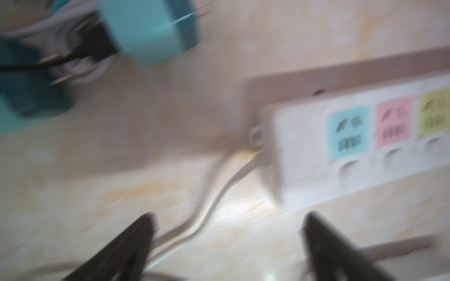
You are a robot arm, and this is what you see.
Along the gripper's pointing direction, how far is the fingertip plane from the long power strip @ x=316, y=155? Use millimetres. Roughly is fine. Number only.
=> 37
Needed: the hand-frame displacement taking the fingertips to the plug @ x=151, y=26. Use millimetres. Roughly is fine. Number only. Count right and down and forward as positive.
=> (-38, -97, 34)
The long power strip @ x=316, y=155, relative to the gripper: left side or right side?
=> right
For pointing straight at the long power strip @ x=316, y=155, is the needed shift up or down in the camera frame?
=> up
